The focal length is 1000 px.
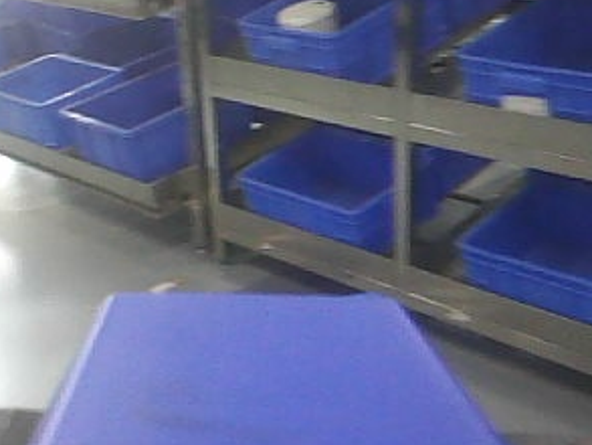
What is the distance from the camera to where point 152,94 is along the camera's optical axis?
3.040 metres

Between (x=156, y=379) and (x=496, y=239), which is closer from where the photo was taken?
(x=156, y=379)

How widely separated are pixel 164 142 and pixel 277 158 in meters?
0.336

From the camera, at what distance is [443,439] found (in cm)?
8.0

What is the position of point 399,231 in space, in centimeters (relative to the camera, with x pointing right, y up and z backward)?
(22.5, -2.0, -220.4)

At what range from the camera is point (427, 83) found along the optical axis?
212.7 centimetres

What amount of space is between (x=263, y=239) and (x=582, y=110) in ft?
3.138

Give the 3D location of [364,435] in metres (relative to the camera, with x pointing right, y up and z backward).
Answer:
(0.006, -0.017, -0.080)

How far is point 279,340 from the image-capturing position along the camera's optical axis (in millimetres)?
97

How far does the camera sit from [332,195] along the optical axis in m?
2.652

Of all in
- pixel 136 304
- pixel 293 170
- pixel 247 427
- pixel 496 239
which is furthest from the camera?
pixel 293 170

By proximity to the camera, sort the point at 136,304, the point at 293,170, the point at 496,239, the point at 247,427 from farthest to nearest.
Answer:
the point at 293,170 > the point at 496,239 > the point at 136,304 > the point at 247,427

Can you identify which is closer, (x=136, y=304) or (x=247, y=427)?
(x=247, y=427)

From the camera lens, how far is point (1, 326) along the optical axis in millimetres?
2413

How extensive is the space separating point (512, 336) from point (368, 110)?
57.0 centimetres

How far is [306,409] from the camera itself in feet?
0.275

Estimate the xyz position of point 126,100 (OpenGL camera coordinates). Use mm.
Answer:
(-509, 366, -2987)

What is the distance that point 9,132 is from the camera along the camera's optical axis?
3.163 metres

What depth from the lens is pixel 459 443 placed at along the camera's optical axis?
0.080 meters

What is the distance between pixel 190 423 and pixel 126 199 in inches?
107.79

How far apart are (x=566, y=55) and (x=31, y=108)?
1.581 meters

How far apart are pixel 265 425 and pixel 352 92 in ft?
7.059
